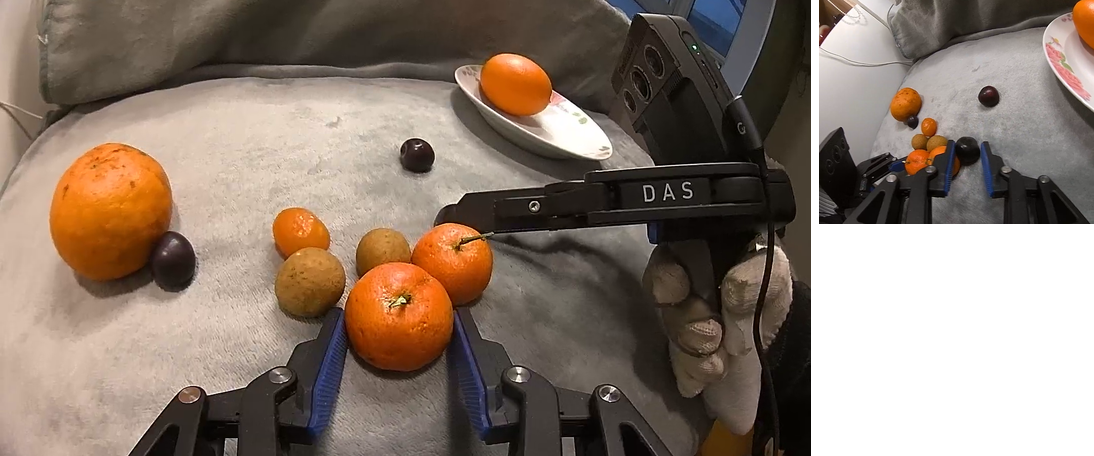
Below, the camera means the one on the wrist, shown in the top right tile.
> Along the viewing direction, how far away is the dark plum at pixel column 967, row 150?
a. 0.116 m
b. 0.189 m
a. 0.116 m
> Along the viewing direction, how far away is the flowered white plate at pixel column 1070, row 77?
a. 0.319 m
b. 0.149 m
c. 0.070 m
c. 0.070 m
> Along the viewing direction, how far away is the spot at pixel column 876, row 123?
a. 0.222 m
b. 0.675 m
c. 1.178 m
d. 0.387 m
d. 0.387 m
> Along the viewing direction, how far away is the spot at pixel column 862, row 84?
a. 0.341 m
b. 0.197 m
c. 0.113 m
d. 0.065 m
a. 0.341 m
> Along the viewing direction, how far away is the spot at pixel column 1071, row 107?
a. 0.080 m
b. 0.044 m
a. 0.080 m
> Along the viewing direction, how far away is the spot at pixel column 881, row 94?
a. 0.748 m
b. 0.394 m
b. 0.394 m
